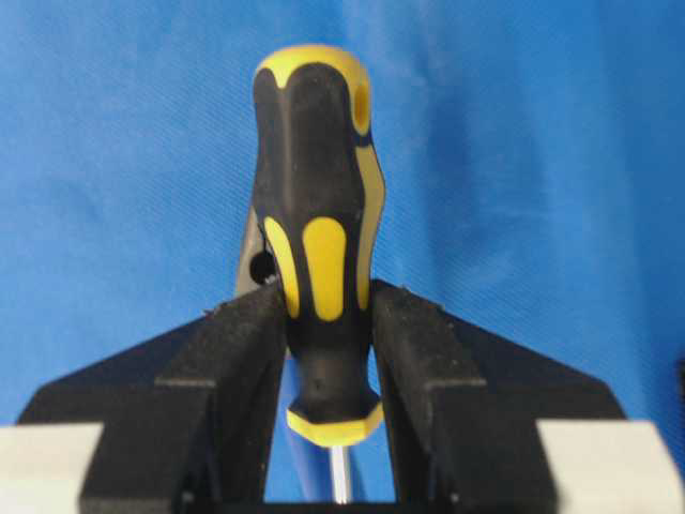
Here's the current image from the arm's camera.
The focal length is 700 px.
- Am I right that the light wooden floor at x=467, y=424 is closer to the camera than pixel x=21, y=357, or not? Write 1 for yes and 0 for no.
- This image doesn't seem to have a light wooden floor in it.
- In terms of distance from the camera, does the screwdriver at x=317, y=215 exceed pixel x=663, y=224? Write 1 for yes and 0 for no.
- 0
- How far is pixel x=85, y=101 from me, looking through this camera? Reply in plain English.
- Close to 21.7 cm.
